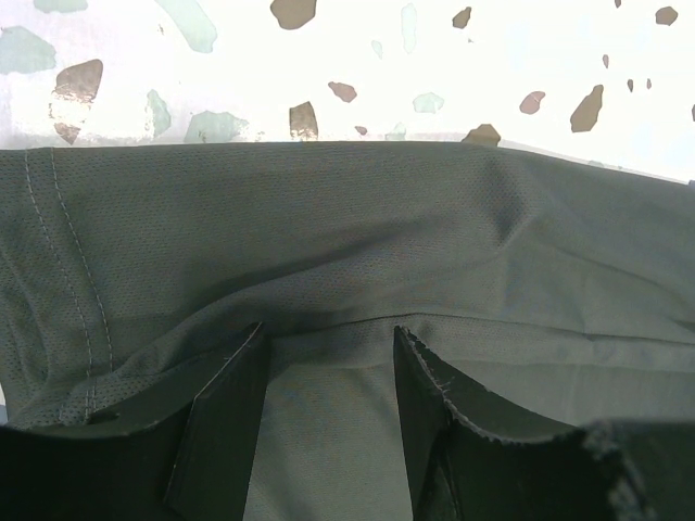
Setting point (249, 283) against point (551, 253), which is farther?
point (551, 253)

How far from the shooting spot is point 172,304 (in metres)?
0.149

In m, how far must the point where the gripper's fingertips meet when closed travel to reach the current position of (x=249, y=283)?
0.037

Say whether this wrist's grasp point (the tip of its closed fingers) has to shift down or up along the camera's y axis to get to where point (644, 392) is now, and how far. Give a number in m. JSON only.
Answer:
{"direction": "down", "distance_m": 0.052}

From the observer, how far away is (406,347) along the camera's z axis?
0.118 m

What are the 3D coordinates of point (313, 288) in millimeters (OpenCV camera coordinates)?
(-15, 9, 158)

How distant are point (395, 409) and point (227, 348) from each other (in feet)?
0.354

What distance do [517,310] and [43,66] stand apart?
0.663 feet

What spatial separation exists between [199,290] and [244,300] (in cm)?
1.7

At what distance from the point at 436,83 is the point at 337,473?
175 millimetres

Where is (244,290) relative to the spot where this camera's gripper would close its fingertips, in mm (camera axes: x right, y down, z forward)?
(-31, -15, 5)

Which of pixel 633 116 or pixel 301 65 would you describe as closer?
pixel 301 65

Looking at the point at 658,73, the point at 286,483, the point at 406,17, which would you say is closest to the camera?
the point at 406,17

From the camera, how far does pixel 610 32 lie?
19.1cm

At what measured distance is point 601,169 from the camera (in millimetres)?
194

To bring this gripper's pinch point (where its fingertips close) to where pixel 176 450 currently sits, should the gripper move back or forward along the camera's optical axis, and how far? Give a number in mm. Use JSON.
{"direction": "back", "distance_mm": 81}

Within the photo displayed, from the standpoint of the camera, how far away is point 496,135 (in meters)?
0.184

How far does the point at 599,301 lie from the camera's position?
214 millimetres

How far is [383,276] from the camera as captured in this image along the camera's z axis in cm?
16.6

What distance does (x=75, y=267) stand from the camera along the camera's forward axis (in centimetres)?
13.3

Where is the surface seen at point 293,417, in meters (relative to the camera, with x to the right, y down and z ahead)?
(-0.026, 0.065, 0.179)

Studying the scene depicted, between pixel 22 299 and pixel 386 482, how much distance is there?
169 millimetres

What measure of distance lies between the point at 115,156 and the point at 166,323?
0.059 meters

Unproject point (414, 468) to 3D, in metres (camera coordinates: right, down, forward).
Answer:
(0.014, 0.049, 0.102)

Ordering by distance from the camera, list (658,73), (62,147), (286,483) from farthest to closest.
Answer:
(658,73)
(286,483)
(62,147)

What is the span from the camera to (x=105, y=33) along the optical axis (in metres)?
0.132

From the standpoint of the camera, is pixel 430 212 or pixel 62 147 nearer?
pixel 62 147
